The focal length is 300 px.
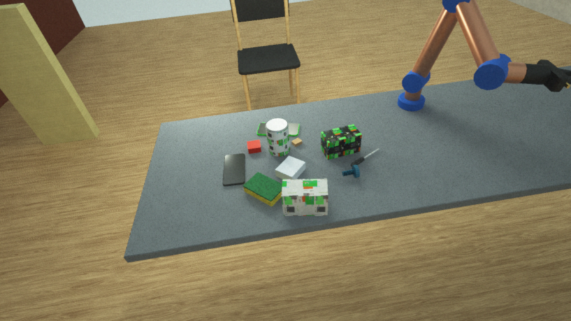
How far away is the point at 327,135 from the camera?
975 millimetres

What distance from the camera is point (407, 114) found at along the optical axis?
115.7 cm

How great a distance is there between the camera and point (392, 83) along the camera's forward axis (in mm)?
2745

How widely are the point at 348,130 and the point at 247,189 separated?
1.235ft

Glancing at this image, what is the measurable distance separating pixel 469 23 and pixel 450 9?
80 millimetres

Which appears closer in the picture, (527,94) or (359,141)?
(359,141)

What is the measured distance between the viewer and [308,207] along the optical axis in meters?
0.812

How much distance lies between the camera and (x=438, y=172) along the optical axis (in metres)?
0.922

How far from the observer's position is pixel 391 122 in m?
1.126

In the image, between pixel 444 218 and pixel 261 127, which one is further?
pixel 444 218

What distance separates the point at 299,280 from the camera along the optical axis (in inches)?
56.46

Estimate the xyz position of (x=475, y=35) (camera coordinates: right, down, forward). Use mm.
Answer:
(533, -349, 852)

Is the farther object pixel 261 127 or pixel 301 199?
pixel 261 127

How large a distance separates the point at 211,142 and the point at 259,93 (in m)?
1.756

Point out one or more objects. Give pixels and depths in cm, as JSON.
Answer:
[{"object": "phone", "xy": [234, 170], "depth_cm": 98.1}, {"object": "box", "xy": [340, 141], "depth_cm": 96.1}, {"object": "can", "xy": [278, 137], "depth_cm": 96.7}, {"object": "block", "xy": [253, 146], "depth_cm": 104.2}]

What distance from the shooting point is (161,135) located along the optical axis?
3.824 feet

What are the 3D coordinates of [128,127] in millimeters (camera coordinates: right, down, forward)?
(-1298, -277, 2515)

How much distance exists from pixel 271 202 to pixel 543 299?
4.298ft
